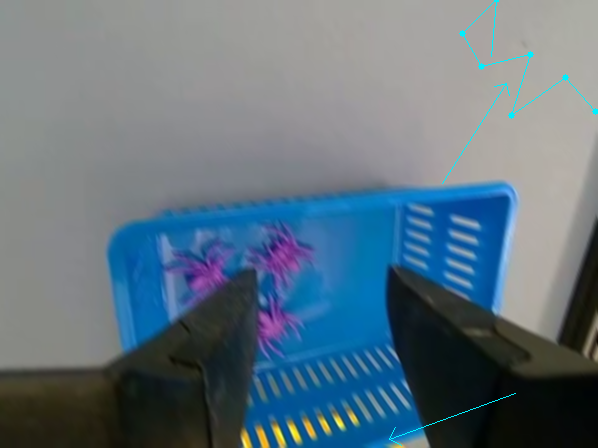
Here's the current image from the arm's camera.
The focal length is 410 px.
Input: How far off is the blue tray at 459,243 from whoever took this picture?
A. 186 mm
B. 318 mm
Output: A.
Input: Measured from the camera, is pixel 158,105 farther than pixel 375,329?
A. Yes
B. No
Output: B.
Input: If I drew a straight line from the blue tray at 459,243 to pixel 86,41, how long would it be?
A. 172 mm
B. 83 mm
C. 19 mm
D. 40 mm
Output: A.
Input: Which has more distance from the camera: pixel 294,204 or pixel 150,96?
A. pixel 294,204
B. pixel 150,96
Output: B.
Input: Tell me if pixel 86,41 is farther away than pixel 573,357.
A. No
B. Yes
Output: B.
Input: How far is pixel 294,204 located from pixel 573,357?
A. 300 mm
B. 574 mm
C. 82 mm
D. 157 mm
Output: C.
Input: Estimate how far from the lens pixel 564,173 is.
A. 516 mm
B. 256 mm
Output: B.
